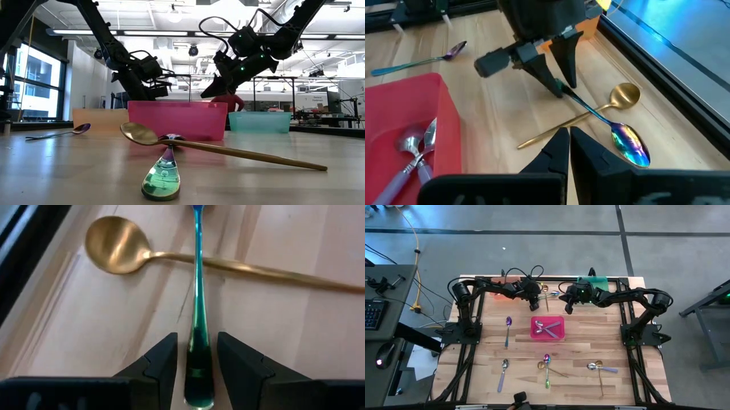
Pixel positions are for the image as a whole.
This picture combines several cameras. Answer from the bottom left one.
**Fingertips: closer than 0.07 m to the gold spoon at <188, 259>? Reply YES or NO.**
YES

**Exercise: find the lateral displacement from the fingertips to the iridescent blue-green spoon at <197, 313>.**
Left: 0.002 m

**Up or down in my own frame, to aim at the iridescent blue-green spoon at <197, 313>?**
Up

